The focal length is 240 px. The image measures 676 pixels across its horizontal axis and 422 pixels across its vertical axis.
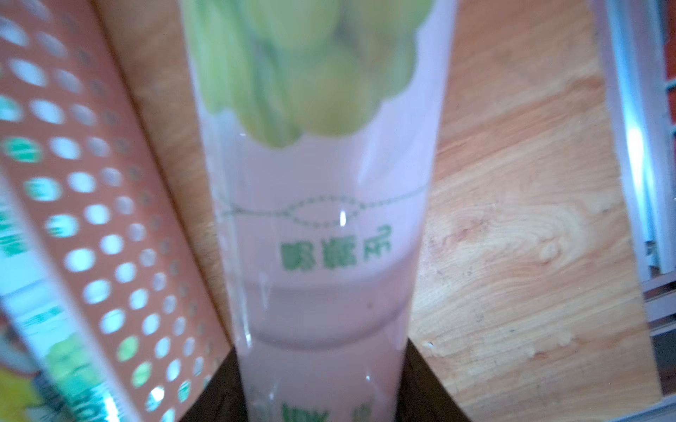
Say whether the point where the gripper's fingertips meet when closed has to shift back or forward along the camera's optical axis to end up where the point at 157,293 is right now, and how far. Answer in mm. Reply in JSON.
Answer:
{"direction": "forward", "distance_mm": 40}

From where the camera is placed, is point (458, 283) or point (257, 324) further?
point (458, 283)

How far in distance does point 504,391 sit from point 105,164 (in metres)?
0.317

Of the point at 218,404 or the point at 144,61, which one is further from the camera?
the point at 144,61

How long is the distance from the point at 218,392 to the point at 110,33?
0.618 ft

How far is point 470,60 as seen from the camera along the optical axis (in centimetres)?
13.7

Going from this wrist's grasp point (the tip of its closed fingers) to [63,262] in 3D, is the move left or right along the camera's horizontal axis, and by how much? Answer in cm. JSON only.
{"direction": "left", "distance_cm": 10.7}

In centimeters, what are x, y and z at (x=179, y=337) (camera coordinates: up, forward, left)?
(-7.4, 14.3, 9.2)

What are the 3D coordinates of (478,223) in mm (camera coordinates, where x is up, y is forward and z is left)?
(-11, 161, -100)

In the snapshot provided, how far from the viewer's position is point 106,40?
0.457 ft

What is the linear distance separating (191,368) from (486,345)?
0.213 m

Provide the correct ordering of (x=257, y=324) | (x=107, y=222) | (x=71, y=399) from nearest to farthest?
(x=257, y=324), (x=107, y=222), (x=71, y=399)

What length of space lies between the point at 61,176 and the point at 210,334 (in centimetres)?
12.5

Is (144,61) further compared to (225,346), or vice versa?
(225,346)

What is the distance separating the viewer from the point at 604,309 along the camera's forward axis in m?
0.175

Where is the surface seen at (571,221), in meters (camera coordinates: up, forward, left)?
(-0.009, 0.159, -0.162)

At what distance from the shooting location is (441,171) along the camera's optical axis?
15.3 centimetres

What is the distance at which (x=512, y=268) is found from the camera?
0.554ft

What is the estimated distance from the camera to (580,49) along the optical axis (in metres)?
0.134

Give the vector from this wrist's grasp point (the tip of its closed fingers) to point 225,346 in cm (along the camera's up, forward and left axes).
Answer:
(-5.1, 8.9, 8.3)

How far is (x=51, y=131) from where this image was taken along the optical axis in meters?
0.102

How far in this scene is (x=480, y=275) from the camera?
17.1 cm

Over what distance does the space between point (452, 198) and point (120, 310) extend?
0.193m

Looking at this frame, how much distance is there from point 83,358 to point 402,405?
0.614ft

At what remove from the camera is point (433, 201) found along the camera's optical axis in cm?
15.8

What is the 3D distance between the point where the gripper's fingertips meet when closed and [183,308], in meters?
0.112

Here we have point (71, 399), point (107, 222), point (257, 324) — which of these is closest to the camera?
point (257, 324)
